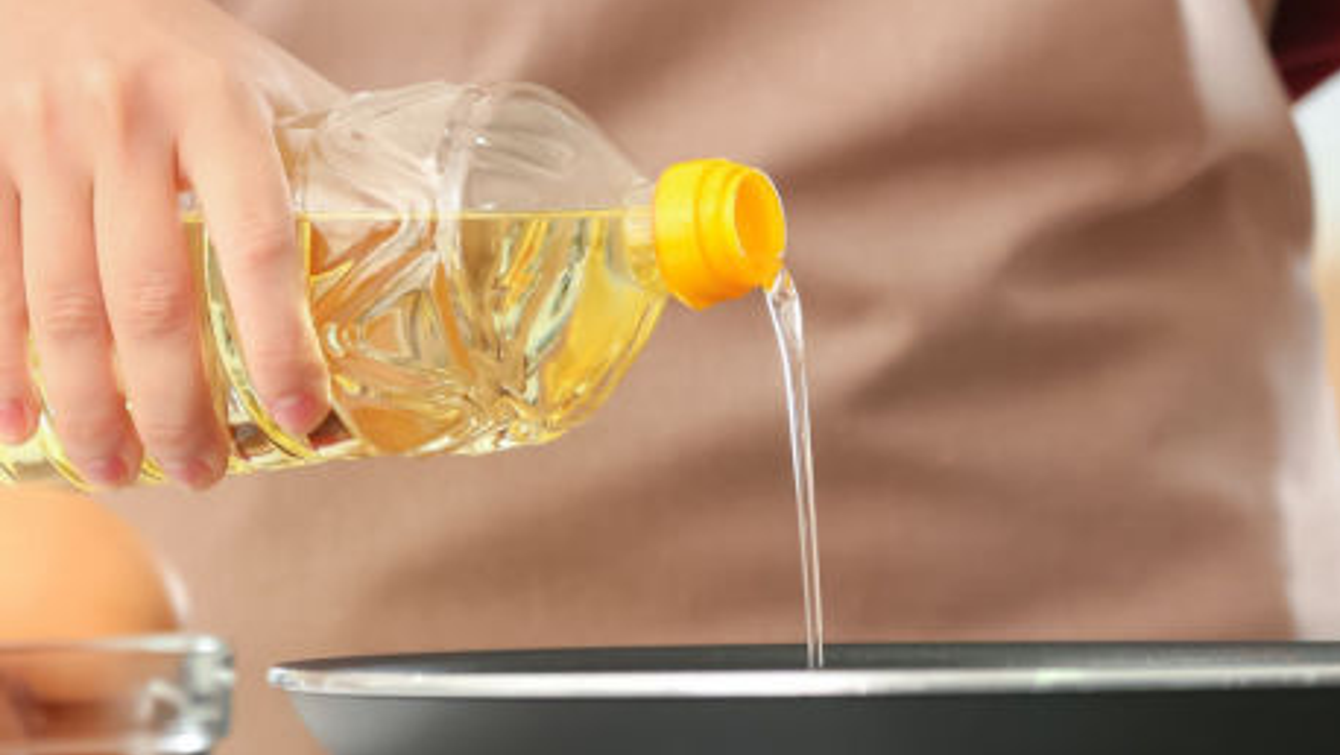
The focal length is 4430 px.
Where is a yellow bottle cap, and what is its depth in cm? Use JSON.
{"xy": [718, 232], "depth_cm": 95.2}
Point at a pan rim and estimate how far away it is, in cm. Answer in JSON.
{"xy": [926, 686], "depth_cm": 79.4}
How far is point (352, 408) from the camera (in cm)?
111.0
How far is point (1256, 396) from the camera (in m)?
1.337
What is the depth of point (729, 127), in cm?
127.5
